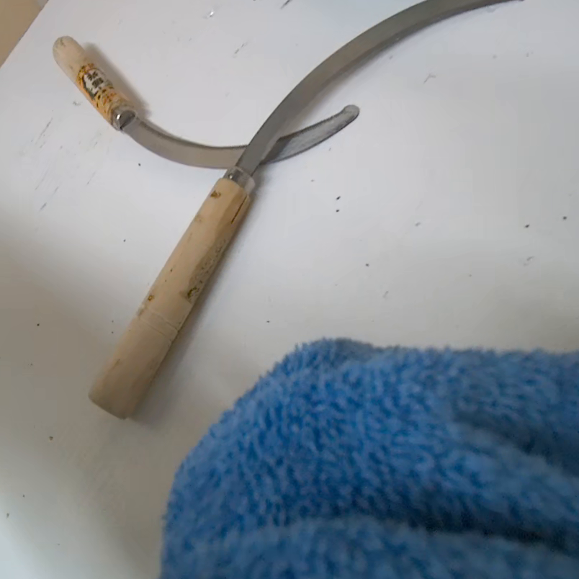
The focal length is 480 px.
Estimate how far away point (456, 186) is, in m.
0.215
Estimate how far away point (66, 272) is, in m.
0.322
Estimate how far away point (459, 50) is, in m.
0.243
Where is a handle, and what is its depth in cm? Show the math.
Pixel: (124, 379)
Opposite edges: (106, 410), (240, 184)
Size in the image = √((240 − 106)² + (410 − 184)²) = 263 px
Physical size ≈ 12.8 cm
Depth = focal length × physical size ÷ size in the image = 480 × 12.8 ÷ 263 = 23.4 cm
